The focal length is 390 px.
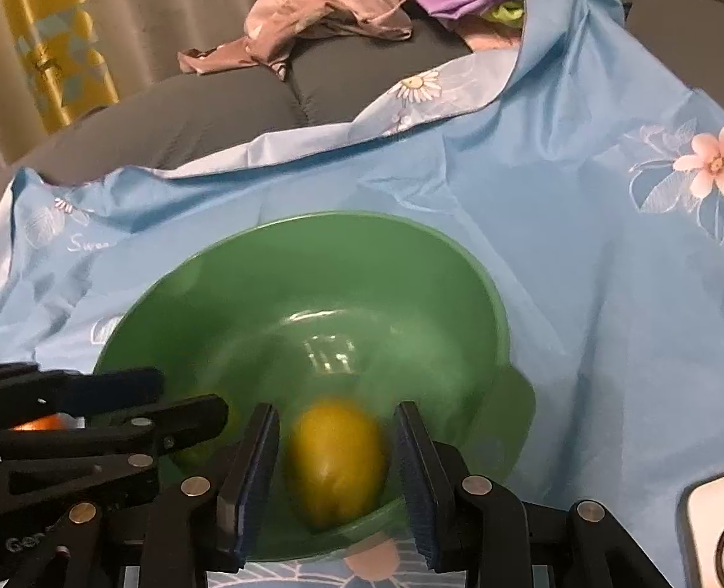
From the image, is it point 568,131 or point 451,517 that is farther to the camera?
point 568,131

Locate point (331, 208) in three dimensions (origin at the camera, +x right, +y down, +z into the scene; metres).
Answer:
(-0.032, -0.092, 0.410)

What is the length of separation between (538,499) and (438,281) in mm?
127

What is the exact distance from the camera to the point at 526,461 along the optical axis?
0.17 metres

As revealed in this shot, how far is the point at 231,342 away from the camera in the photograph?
253mm

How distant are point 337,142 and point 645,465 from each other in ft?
1.58

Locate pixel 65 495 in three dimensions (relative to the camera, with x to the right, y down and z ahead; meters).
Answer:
(-0.064, 0.043, 0.058)

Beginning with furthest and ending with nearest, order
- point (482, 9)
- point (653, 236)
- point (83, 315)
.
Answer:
point (482, 9)
point (83, 315)
point (653, 236)

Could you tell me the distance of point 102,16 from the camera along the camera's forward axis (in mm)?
641

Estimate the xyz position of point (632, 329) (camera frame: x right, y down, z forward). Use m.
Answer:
(0.194, 0.022, 0.229)

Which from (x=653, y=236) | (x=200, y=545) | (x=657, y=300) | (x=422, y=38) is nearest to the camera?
(x=200, y=545)

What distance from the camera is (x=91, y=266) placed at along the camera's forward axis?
0.45 meters

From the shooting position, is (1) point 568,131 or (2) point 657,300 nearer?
(2) point 657,300

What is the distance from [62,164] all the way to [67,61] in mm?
524

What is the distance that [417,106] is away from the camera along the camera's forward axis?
1.536 ft

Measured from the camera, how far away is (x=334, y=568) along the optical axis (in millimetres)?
149

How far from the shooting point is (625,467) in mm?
160

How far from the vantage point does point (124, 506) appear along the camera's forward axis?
7.0 centimetres

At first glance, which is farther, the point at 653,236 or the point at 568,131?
the point at 568,131

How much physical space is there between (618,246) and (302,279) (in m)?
0.26

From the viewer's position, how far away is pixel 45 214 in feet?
1.56

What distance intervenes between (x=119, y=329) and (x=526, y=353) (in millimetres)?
248

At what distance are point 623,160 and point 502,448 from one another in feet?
1.45
